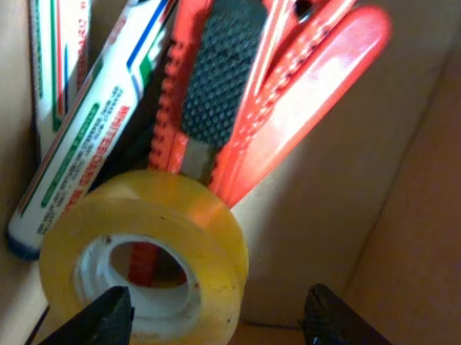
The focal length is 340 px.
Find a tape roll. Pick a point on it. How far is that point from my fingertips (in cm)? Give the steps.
Where the fingertips would meet: pixel (209, 305), depth ≈ 9.5 cm
Tape roll: pixel (150, 207), depth ≈ 8.2 cm
Ahead = object depth − fingertip depth = 8.2 − 9.5 = -1.3 cm
Right of the fingertips ≈ -1.4 cm
Down from the fingertips ≈ -2.8 cm
Distance = √(ahead² + right² + down²) = √((-1.3)² + (-1.4)² + (-2.8)²) = 3.4 cm
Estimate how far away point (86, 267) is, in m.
0.092
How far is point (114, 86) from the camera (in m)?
0.087
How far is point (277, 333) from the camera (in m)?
0.156
